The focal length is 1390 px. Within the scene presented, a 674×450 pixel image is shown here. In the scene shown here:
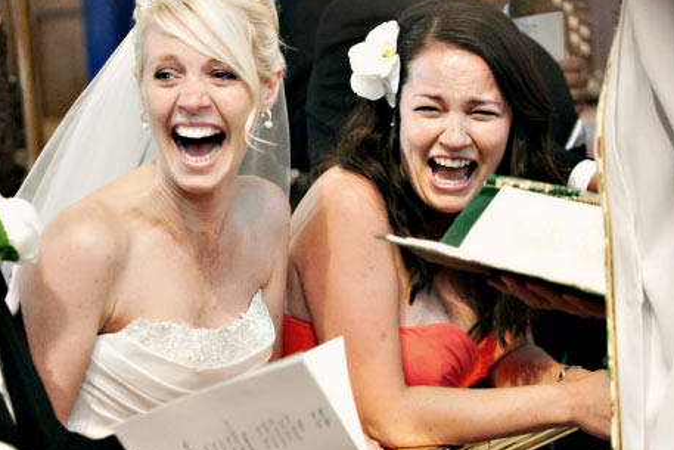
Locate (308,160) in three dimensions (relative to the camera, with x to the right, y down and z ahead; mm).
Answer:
(-76, -176, 3784)

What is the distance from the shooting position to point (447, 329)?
280 centimetres

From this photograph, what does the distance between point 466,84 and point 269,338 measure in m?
0.65

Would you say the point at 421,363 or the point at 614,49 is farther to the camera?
the point at 421,363

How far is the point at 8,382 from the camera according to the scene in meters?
2.15

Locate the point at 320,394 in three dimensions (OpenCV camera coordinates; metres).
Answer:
(-0.02, 0.22, 1.84)

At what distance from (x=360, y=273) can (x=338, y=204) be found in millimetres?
155

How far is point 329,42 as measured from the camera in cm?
329

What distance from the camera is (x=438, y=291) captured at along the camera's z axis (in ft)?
9.25

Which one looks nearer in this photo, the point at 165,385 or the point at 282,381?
the point at 282,381

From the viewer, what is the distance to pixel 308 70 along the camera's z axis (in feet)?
12.1

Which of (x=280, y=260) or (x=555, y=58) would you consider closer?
(x=280, y=260)

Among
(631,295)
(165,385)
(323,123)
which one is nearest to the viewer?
(631,295)

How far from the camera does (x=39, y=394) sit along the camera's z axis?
2166 mm

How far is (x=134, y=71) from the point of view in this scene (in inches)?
108

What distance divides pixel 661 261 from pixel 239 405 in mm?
614

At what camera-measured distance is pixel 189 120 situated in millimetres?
2605

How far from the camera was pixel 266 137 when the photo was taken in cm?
327

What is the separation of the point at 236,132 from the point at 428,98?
1.42 feet

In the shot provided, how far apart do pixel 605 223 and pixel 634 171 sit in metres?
0.09

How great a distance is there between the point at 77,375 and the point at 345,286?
1.81ft

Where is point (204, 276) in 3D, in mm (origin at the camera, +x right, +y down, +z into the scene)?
(-252, 99, 2649)

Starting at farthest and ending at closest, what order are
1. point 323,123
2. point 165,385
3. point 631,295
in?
1. point 323,123
2. point 165,385
3. point 631,295
